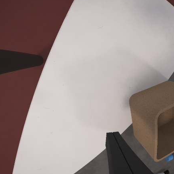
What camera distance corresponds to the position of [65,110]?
18.0 cm

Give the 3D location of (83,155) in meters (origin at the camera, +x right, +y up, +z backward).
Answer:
(-0.004, -0.116, -0.201)

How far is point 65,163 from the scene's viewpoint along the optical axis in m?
0.200

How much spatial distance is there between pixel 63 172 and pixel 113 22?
0.264 m

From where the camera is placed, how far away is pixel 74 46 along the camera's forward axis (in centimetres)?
16.5

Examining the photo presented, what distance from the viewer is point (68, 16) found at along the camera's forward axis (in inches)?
6.10

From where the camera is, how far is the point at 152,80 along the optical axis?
191 mm

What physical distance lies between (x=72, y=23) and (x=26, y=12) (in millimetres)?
1046

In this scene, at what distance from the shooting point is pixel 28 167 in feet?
0.633

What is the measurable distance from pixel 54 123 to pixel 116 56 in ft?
0.430

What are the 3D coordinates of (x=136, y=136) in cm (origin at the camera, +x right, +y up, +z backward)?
(8.3, -8.1, -19.5)

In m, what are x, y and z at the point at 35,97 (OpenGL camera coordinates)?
(-0.070, -0.014, -0.170)

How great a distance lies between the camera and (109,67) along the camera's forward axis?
17.7 cm

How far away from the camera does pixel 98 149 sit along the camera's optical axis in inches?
7.97

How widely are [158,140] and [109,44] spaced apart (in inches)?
6.56

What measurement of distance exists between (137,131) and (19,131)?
4.036 ft

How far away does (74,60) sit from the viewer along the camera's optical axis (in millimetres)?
168
